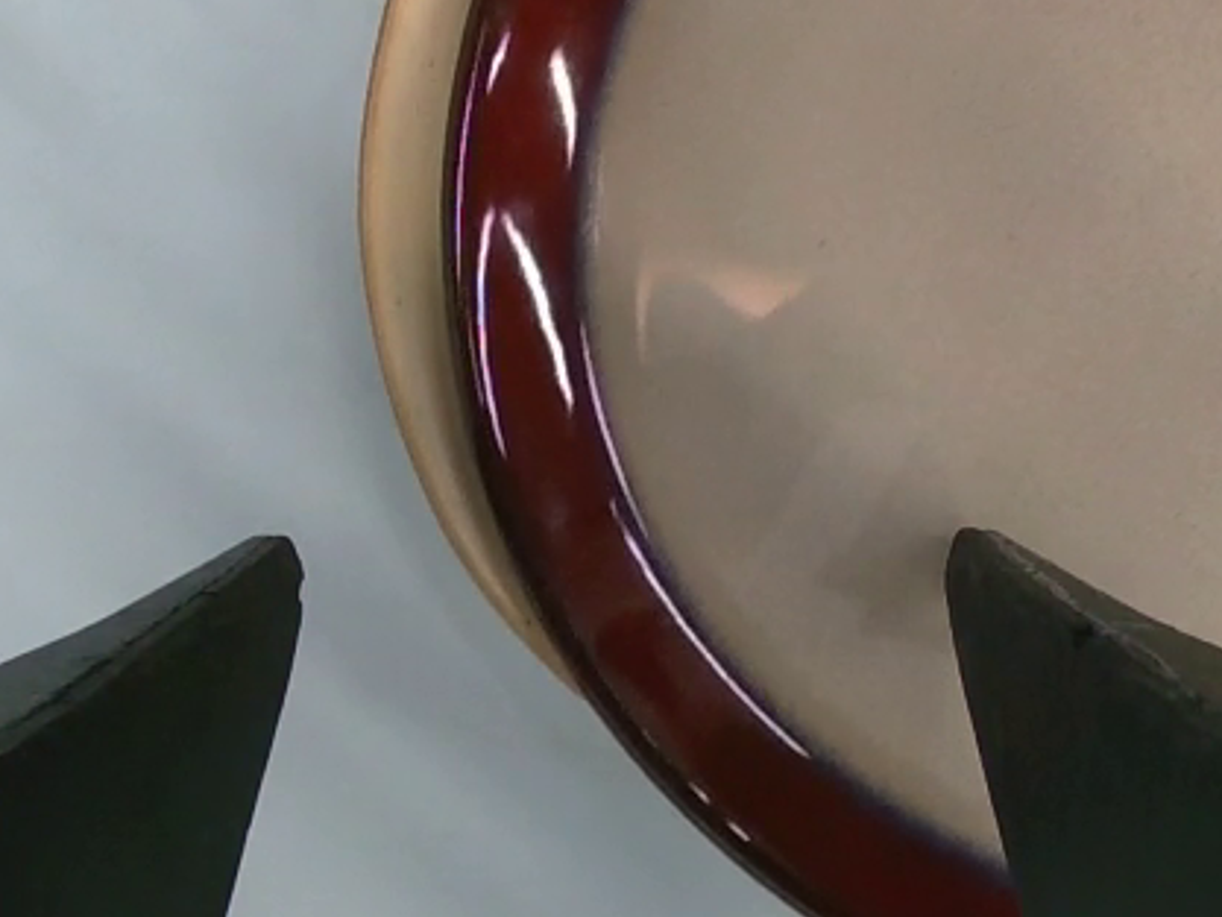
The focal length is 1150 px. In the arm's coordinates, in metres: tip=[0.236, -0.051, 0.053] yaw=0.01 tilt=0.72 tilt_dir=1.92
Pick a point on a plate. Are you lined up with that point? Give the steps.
Plate: pixel (1012, 127)
Where the gripper would land, going straight down: (651, 530)
Gap right in the picture: about 0.047 m
Gap up in the picture: about 0.056 m
Picture right, in the arm's axes = (cos(yaw), sin(yaw)) = (cos(0.01), sin(0.01)) = (1.000, 0.010)
Picture up, in the arm's axes = (-sin(yaw), cos(yaw)) = (-0.010, 1.000)
Move = gap right * picture right + gap up * picture up = 0.047 * (1.000, 0.010) + 0.056 * (-0.010, 1.000) = (0.046, 0.056) m
New position = tip + move = (0.236, -0.051) + (0.046, 0.056) = (0.282, 0.005) m
Distance to move = sqrt(0.046^2 + 0.056^2) = 0.072 m
Lined up (within 0.02 m)? 0.072 >= 0.02, so no
